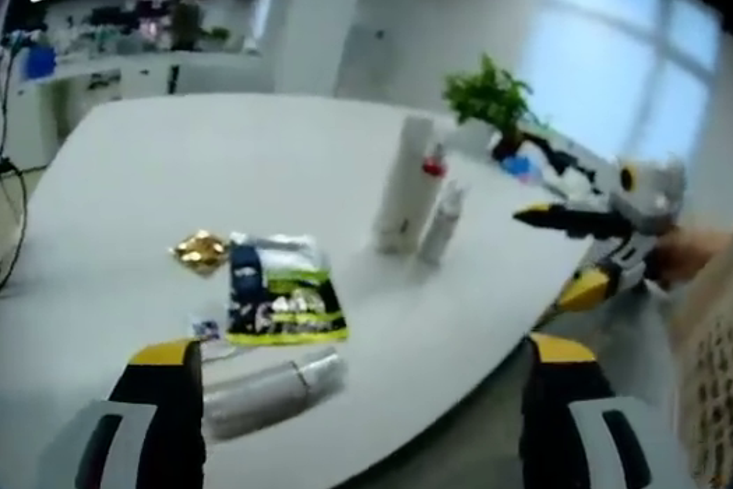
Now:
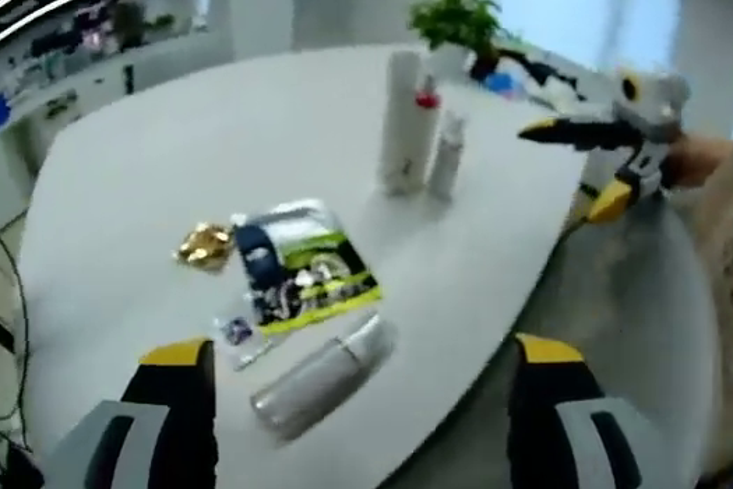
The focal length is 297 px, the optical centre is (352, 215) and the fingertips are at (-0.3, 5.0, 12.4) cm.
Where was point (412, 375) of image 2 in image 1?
[355, 414]
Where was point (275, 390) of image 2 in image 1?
[227, 391]
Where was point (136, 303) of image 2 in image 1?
[125, 280]
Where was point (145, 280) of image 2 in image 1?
[139, 263]
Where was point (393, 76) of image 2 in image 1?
[404, 138]
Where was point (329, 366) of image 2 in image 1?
[281, 384]
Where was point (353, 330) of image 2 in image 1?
[312, 360]
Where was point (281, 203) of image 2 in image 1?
[279, 233]
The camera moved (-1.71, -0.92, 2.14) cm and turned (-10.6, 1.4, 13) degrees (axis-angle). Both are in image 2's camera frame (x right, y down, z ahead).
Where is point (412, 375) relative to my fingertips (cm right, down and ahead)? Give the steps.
In image 1: (355, 414)
Lens distortion: too large to triangulate
Depth by eye ≈ 21.1 cm
Right of the camera ≈ 4.9 cm
Down from the camera ≈ 12.8 cm
From the fingertips = (right, down, depth) - fingertips = (4.9, 12.8, 21.1) - (-0.3, 5.0, 12.4) = (5.2, 7.8, 8.7) cm
Between the fingers? no
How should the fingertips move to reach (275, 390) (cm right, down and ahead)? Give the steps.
In image 1: (227, 391)
Lens distortion: too large to triangulate
Depth by eye ≈ 17.5 cm
Right of the camera ≈ -5.3 cm
Down from the camera ≈ 12.1 cm
From the fingertips = (right, down, depth) - fingertips = (-5.3, 12.1, 17.5) - (-0.3, 5.0, 12.4) = (-5.0, 7.1, 5.1) cm
Between the fingers? no
